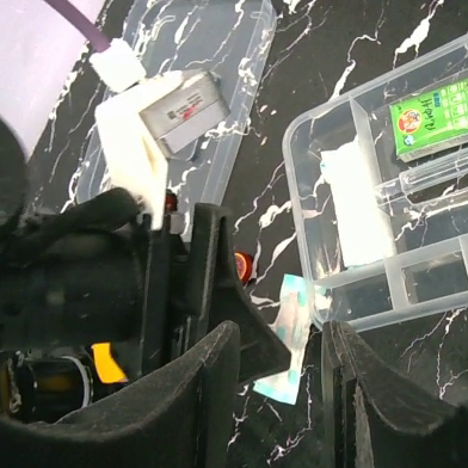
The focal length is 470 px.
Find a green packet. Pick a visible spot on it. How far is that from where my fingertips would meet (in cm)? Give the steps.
Where the fingertips would meet: at (279, 329), depth ≈ 14.9 cm
Green packet: at (451, 116), depth ≈ 27.6 cm
Ahead = object depth − fingertip depth = 27.6 − 14.9 = 12.7 cm
Right of the fingertips ≈ 9.5 cm
Down from the fingertips ≈ -11.1 cm
Distance = √(ahead² + right² + down²) = √(12.7² + 9.5² + (-11.1)²) = 19.4 cm
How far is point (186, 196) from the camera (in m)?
0.408
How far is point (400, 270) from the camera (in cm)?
29.5
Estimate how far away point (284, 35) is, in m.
0.378
